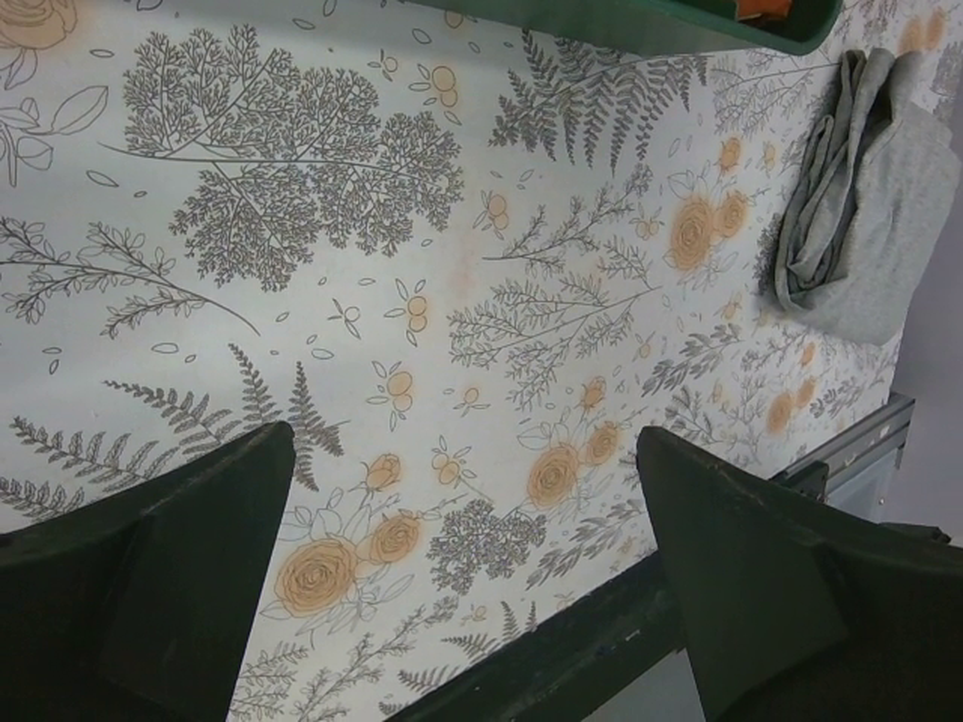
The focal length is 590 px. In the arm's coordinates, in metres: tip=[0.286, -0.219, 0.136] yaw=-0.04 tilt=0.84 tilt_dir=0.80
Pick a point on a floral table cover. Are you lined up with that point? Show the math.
Floral table cover: at (453, 244)
Where the gripper would land, going straight down: (294, 344)
Gap right in the picture: about 0.076 m
Gap up in the picture: about 0.037 m
Picture right, in the arm's axes = (cos(yaw), sin(yaw)) = (cos(-0.04), sin(-0.04)) = (0.999, -0.040)
Picture up, in the arm's axes = (-sin(yaw), cos(yaw)) = (0.040, 0.999)
Move = gap right * picture right + gap up * picture up = 0.076 * (0.999, -0.040) + 0.037 * (0.040, 0.999) = (0.077, 0.034) m
New position = tip + move = (0.286, -0.219) + (0.077, 0.034) = (0.363, -0.185) m
Distance to move = sqrt(0.077^2 + 0.034^2) = 0.084 m
Lined up (within 0.02 m)? 0.084 >= 0.02, so no
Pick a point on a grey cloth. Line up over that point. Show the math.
Grey cloth: at (870, 202)
Where the gripper would land, going straight down: (294, 344)
Gap right in the picture: about 0.403 m
Gap up in the picture: about 0.055 m
Picture right, in the arm's axes = (cos(yaw), sin(yaw)) = (cos(-0.04), sin(-0.04)) = (0.999, -0.040)
Picture up, in the arm's axes = (-sin(yaw), cos(yaw)) = (0.040, 0.999)
Move = gap right * picture right + gap up * picture up = 0.403 * (0.999, -0.040) + 0.055 * (0.040, 0.999) = (0.405, 0.039) m
New position = tip + move = (0.286, -0.219) + (0.405, 0.039) = (0.691, -0.180) m
Distance to move = sqrt(0.405^2 + 0.039^2) = 0.407 m
Lined up already (within 0.02 m)? 0.407 >= 0.02, so no
